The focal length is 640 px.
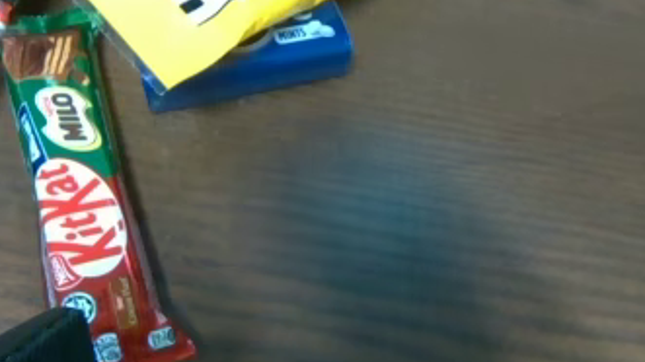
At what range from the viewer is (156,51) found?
0.202 metres

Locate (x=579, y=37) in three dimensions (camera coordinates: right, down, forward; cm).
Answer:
(12.3, -6.8, 28.8)

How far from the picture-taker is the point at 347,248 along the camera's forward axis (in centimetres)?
22.2

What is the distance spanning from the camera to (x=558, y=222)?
0.780 feet

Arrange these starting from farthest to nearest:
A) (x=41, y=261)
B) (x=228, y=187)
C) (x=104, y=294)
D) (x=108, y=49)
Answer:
(x=108, y=49) → (x=228, y=187) → (x=41, y=261) → (x=104, y=294)

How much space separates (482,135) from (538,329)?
79mm

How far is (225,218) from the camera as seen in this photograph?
0.728 feet

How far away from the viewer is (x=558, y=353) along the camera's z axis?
0.213 meters

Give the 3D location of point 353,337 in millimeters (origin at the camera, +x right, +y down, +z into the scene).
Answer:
(11, 50, 208)

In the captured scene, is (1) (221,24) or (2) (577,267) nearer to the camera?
(1) (221,24)

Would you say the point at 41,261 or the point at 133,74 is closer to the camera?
the point at 41,261

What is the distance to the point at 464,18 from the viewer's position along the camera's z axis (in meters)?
0.284

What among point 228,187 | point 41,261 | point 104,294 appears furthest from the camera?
point 228,187

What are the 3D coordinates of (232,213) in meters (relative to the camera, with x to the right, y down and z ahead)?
(-0.030, 0.010, 0.223)

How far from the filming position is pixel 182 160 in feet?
0.755

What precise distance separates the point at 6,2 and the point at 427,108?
0.158 meters

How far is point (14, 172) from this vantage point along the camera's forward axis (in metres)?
0.220

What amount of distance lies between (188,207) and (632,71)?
20.9cm

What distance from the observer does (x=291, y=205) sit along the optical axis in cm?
22.8

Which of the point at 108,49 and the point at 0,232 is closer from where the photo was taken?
the point at 0,232

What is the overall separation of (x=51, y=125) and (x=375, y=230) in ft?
0.367

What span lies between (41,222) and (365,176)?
108 mm

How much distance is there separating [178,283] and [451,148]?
113 mm
